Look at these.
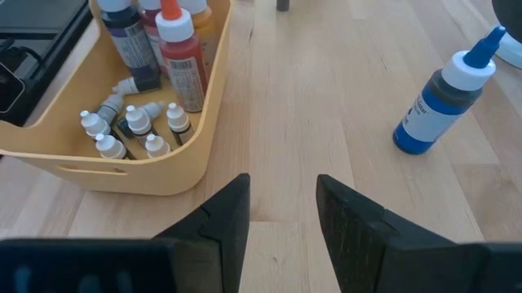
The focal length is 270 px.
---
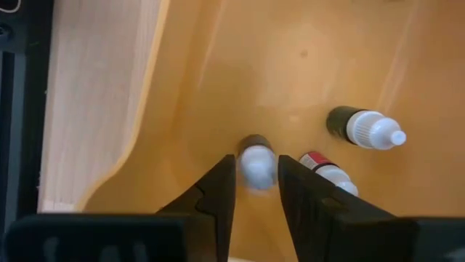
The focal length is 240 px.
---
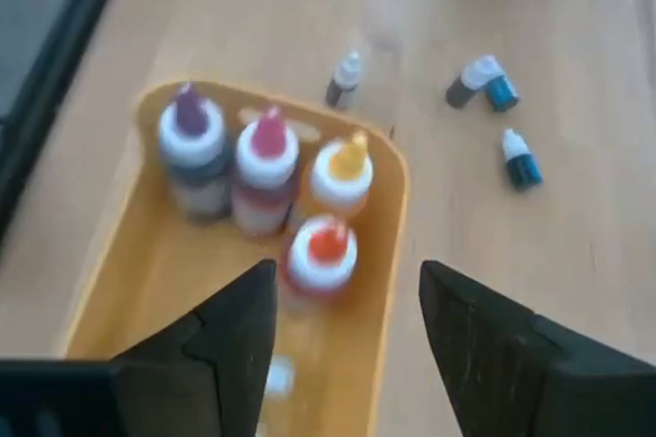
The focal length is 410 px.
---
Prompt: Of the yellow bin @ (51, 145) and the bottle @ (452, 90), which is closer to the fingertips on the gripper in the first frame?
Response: bottle

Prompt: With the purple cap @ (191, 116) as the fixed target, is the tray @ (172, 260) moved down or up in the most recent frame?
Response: up

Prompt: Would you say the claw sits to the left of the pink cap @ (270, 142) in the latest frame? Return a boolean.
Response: false

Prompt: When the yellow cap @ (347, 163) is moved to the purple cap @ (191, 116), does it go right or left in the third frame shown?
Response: left

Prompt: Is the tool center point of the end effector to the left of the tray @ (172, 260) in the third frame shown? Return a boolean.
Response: false

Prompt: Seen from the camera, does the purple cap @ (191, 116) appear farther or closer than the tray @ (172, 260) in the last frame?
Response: closer

